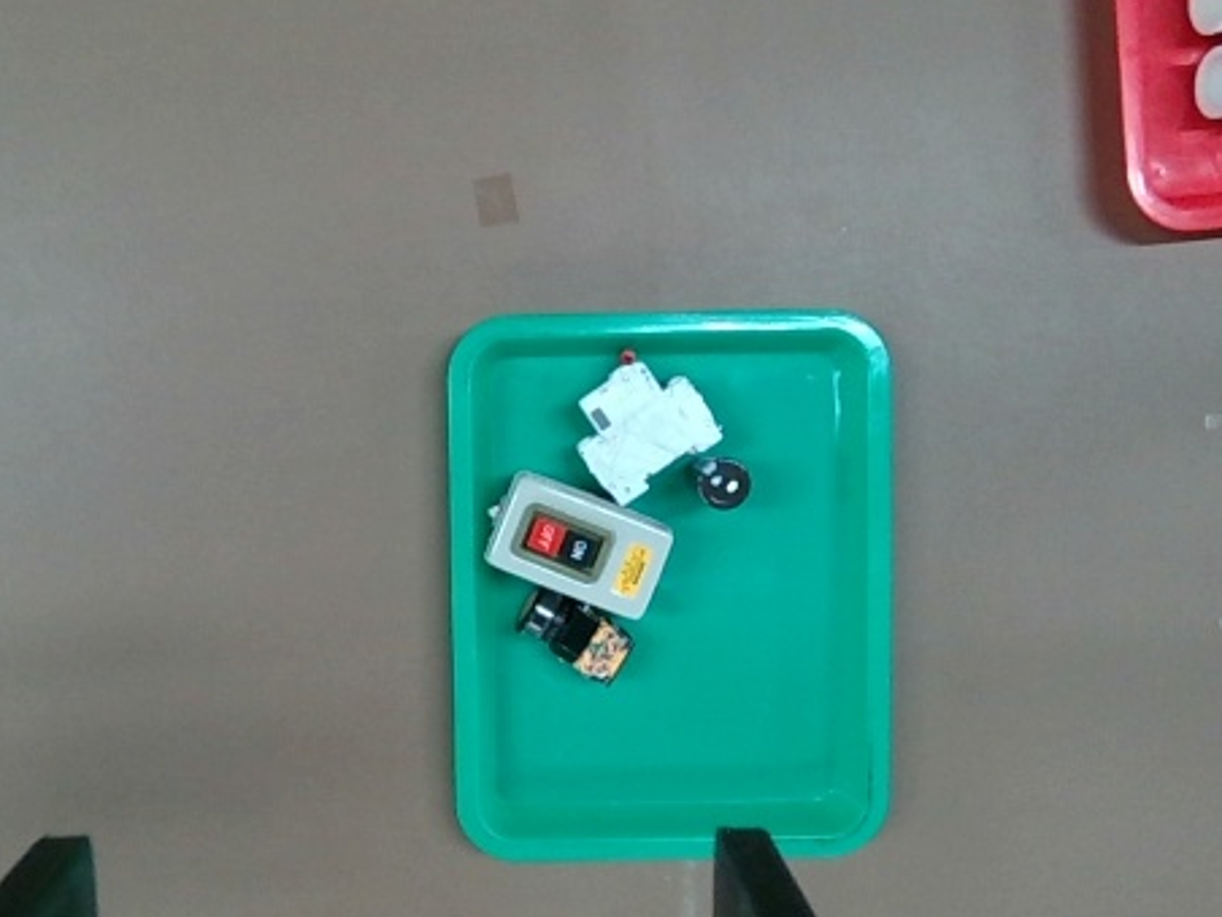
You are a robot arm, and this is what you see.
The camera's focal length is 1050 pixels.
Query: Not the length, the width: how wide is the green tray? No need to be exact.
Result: Maybe 26 cm.
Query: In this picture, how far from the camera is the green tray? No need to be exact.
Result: I'd estimate 66 cm.
